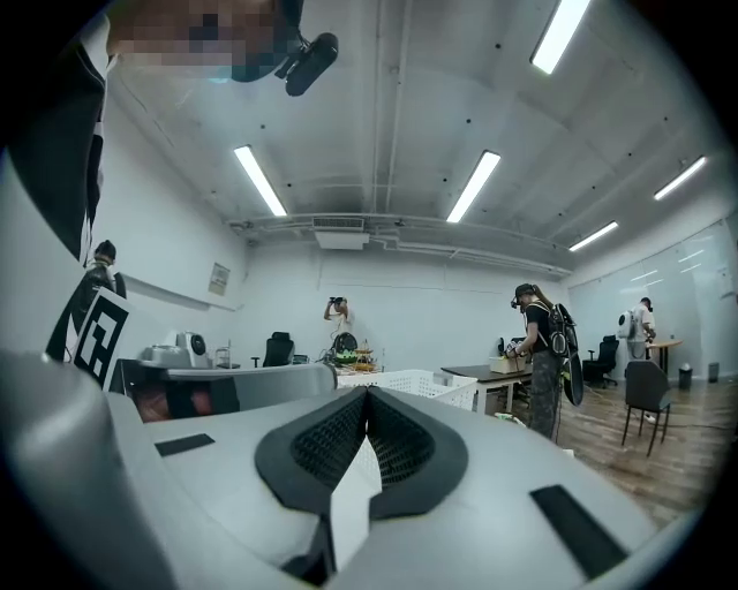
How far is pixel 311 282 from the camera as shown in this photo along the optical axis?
336.5 cm

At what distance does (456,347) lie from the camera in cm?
312.9

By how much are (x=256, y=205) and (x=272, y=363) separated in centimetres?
284.3

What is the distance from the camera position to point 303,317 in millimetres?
3224

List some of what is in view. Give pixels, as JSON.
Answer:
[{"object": "person", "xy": [542, 357]}]

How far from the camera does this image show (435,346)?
10.296 ft

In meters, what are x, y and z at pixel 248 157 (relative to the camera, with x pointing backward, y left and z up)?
(-1.309, 1.281, 1.507)

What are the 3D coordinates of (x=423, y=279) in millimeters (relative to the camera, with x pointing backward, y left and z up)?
(-3404, -1106, 392)

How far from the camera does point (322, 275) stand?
3394 mm

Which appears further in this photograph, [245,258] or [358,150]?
[245,258]

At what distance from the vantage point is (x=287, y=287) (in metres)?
3.333

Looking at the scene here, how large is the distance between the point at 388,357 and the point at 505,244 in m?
3.749

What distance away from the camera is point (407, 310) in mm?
3276

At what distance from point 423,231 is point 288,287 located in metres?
2.991

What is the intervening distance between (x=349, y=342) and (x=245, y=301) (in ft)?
8.627

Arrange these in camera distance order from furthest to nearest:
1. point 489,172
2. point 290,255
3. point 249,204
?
1. point 290,255
2. point 249,204
3. point 489,172

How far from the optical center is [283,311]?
3.231 m

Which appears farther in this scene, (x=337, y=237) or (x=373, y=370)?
(x=337, y=237)
